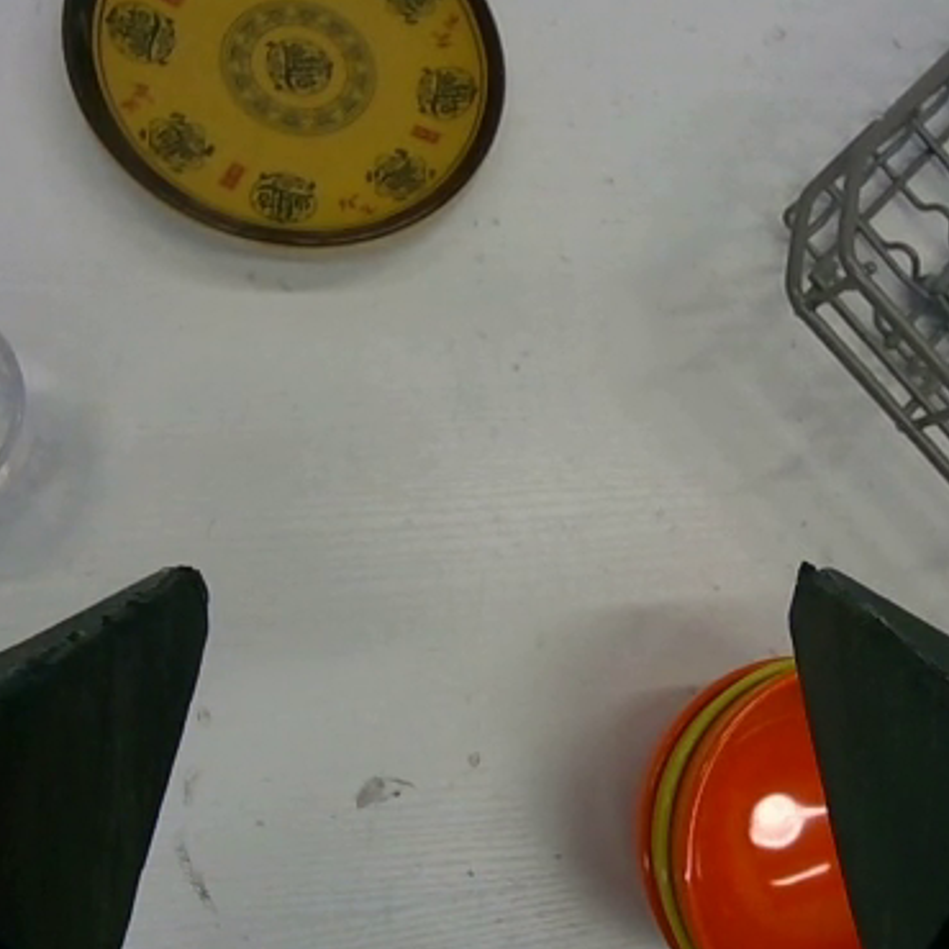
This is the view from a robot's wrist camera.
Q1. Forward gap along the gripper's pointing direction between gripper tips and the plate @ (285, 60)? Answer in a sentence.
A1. The approach-axis offset between the TCP and the plate @ (285, 60) is 272mm.

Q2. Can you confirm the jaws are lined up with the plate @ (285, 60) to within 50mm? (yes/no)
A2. no

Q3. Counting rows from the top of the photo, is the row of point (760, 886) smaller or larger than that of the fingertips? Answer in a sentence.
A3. The row number is larger for point (760, 886).

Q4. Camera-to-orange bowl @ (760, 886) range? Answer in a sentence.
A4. The z-distance from the camera to the orange bowl @ (760, 886) is 312mm.

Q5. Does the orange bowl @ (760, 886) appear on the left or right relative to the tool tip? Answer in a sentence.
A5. The orange bowl @ (760, 886) lies to the gripper's right.

